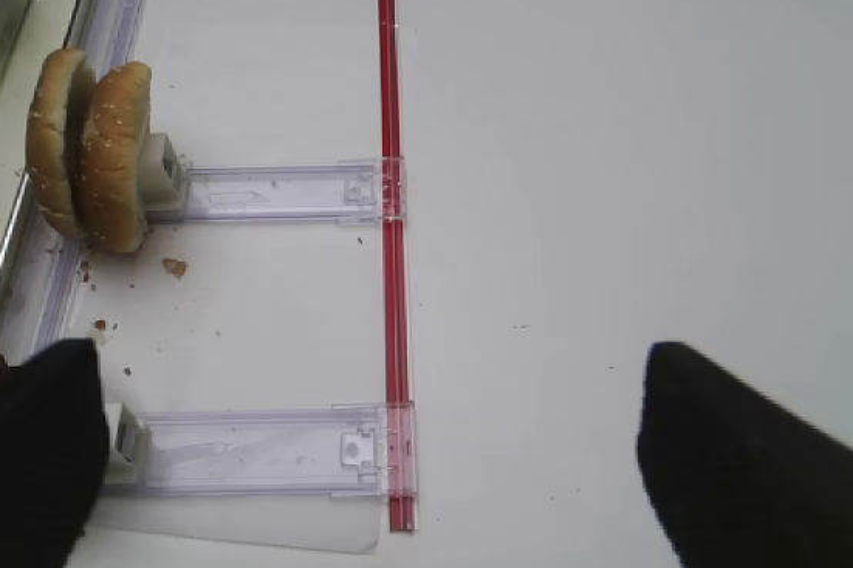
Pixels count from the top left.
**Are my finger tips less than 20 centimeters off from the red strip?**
no

